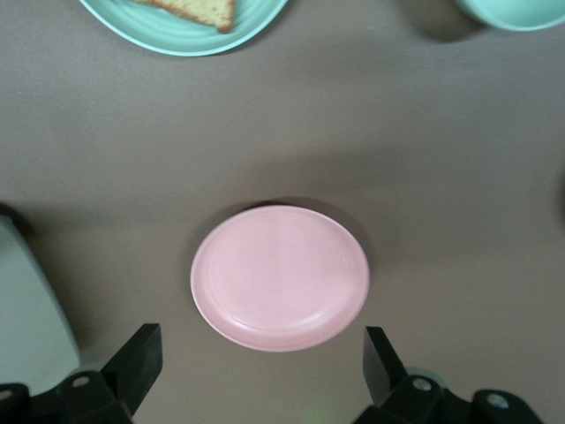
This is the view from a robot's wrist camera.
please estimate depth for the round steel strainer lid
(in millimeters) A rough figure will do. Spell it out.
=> not found
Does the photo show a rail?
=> no
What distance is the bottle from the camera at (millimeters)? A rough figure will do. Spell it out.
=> not in the image
